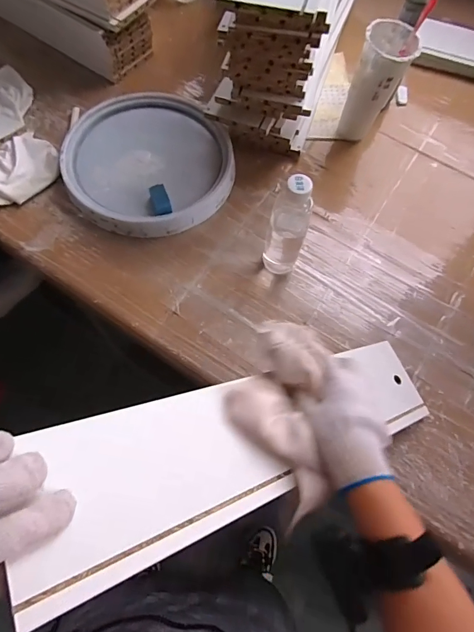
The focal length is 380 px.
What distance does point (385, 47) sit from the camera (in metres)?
0.65

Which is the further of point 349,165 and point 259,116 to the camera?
point 349,165

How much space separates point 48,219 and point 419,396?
65.9 centimetres

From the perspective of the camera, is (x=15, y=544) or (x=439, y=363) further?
(x=439, y=363)

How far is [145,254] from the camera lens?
646 mm

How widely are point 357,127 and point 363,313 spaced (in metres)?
0.37

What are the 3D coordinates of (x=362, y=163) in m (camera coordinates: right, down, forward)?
(0.255, -0.310, 0.781)

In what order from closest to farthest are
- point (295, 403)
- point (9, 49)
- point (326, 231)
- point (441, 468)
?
point (295, 403) → point (441, 468) → point (326, 231) → point (9, 49)

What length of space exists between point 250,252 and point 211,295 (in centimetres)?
10.3

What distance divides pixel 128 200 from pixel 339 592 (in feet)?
1.99

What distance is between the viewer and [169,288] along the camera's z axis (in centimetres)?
62.0

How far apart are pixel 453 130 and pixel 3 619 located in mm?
1290

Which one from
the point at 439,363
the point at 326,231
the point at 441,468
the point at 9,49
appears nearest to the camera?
the point at 441,468

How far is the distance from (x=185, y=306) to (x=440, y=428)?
423 millimetres

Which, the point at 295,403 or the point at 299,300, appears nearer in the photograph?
the point at 295,403

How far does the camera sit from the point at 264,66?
557 mm

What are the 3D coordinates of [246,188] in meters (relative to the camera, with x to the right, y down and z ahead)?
(0.017, -0.235, 0.706)

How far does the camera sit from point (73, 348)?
4.777 feet

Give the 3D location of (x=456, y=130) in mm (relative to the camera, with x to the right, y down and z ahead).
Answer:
(464, -391, 811)

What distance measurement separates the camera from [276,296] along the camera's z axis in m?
0.62

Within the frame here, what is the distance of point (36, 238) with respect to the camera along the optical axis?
2.083ft

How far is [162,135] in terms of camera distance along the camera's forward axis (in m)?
0.72

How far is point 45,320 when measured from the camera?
52.19 inches
